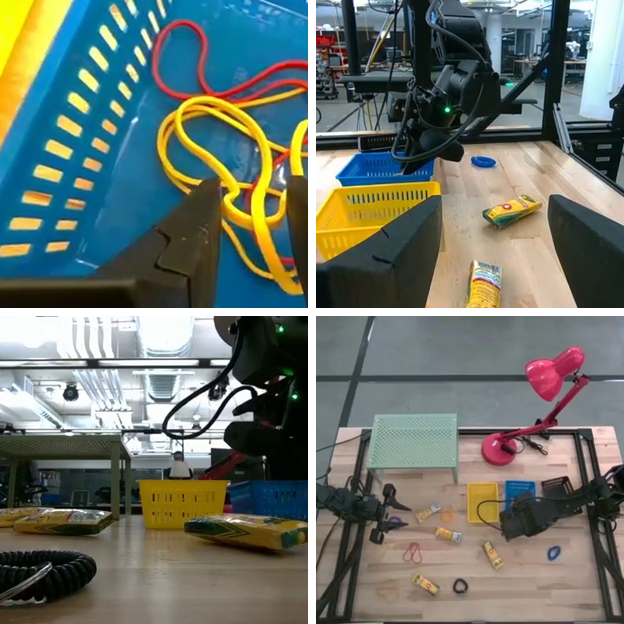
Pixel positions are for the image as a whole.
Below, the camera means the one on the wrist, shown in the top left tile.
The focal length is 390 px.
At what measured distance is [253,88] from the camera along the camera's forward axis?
14.8cm

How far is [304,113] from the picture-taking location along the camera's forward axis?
145 millimetres

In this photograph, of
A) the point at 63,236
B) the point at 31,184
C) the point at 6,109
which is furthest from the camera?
the point at 6,109

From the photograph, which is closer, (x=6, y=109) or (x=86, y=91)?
(x=86, y=91)

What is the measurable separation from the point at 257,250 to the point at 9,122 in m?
0.106

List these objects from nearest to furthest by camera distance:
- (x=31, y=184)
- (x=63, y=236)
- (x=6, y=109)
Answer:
1. (x=31, y=184)
2. (x=63, y=236)
3. (x=6, y=109)

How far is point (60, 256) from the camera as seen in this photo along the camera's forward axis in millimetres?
135

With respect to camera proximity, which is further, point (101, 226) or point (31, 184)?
point (101, 226)

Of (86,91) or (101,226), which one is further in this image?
(101,226)

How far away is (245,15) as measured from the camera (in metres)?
0.154

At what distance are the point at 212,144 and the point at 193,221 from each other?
0.072 meters

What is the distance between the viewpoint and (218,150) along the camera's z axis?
5.75 inches

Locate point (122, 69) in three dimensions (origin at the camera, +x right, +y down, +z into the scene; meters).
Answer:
(-0.010, -0.029, 0.134)

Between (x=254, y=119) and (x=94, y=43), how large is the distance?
2.66 inches

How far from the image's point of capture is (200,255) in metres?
0.066

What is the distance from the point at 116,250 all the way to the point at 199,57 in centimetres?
8.0

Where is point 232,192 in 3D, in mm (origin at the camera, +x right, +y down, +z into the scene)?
(29, 14, 140)

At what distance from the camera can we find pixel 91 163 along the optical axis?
0.446 feet

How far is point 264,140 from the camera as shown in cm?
13.9

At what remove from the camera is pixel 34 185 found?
0.109m

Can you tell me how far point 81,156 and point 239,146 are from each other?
58 mm

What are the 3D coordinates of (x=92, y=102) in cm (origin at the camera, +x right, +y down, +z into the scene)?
(-1.8, -1.6, 12.3)

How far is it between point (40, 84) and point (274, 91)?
0.089 metres
